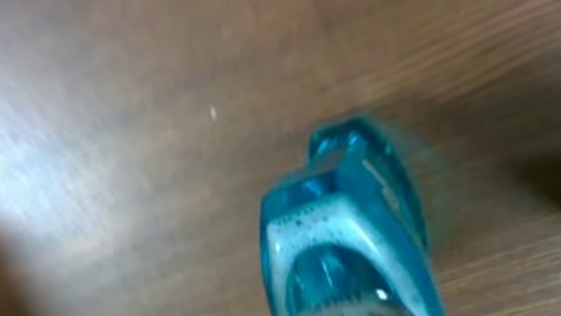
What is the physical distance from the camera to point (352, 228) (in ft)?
0.400

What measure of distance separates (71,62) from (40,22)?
0.020 metres

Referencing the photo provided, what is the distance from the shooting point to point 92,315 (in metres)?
0.292

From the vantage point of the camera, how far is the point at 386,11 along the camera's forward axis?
9.54 inches

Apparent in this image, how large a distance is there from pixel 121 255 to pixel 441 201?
5.97 inches

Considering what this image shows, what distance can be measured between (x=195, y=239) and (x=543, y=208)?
0.517 feet

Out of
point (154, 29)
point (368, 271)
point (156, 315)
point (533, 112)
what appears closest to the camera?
point (368, 271)

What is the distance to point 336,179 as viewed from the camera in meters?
0.129

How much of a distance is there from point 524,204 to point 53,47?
0.216 meters

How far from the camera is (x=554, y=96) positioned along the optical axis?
0.236 metres

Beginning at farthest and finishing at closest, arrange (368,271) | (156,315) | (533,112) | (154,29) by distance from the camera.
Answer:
(156,315) → (154,29) → (533,112) → (368,271)

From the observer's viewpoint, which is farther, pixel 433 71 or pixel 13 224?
pixel 13 224

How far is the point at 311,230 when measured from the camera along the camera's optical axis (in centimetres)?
12.4

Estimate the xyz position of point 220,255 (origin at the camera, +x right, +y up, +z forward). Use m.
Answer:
(-0.027, -0.046, 0.275)

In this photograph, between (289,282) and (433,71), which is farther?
(433,71)

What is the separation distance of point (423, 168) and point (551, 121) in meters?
0.057

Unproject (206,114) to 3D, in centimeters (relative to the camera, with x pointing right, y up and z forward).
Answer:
(-3.1, 1.8, 26.3)

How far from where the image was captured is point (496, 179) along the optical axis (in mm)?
246

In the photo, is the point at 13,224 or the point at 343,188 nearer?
the point at 343,188

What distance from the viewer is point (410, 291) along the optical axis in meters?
0.120

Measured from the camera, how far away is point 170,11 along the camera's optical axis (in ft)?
0.848

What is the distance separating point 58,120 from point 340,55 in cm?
13.0

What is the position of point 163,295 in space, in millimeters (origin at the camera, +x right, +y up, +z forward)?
(-56, -66, 284)
